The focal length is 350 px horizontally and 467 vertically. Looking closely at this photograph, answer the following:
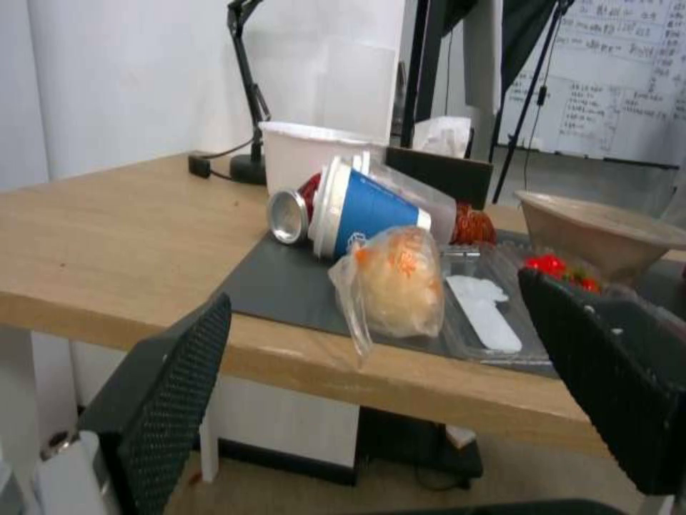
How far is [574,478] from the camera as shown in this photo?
47.58 inches

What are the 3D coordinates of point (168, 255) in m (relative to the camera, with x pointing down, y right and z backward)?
(-0.007, -0.173, -0.340)

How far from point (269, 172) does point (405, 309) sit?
0.355 metres

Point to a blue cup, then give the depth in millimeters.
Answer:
[365,209], 345 millimeters

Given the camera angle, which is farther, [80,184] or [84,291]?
[80,184]

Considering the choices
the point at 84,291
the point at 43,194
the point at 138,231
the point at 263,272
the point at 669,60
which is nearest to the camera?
the point at 84,291

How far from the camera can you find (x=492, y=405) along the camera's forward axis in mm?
225

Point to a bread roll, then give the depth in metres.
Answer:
(393, 287), 0.265 metres

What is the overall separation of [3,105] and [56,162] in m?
0.150

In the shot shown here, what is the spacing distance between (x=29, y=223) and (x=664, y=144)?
10.878 feet

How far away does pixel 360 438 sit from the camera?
3.651 ft

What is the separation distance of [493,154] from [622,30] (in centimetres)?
93.5

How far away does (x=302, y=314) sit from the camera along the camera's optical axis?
279 mm

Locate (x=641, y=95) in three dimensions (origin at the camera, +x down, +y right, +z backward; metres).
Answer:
(-0.862, 1.992, -2.313)

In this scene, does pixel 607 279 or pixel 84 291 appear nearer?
pixel 84 291

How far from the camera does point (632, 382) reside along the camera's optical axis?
0.072 m

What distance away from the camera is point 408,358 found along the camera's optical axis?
25.1cm

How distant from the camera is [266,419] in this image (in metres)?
1.043

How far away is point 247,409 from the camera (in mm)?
1039
